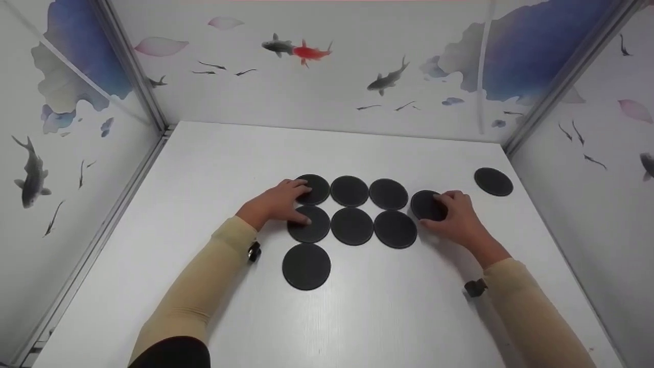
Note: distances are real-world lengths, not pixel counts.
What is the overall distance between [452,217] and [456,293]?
168 millimetres

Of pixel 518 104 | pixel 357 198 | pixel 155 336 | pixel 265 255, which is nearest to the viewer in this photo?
pixel 155 336

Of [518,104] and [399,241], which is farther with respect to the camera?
[518,104]

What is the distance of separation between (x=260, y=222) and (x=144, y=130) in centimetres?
57.7

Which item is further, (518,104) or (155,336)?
(518,104)

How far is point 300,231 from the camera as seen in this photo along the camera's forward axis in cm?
67.3

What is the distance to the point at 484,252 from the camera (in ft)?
1.839

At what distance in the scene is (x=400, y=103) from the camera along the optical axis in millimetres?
857

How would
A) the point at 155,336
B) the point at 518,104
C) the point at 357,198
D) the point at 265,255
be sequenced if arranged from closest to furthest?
the point at 155,336 < the point at 265,255 < the point at 357,198 < the point at 518,104

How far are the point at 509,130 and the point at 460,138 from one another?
14.8 centimetres

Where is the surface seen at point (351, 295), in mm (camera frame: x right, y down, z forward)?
(63, 239, 581)

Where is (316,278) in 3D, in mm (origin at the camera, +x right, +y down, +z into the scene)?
(-12, 211, 602)

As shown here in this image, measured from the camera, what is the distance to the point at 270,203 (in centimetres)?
61.5

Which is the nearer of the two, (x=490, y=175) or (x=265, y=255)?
(x=265, y=255)

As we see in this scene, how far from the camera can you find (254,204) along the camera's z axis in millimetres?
602

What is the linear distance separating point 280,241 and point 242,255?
128 millimetres

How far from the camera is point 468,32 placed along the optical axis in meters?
0.690

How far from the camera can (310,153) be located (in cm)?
129.2

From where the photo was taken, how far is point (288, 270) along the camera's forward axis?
613 mm

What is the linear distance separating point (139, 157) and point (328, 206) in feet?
2.007

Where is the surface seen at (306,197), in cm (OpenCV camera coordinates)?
(-4.2, 3.9, 74.8)

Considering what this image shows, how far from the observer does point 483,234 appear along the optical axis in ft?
1.904

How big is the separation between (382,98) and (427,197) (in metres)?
0.341
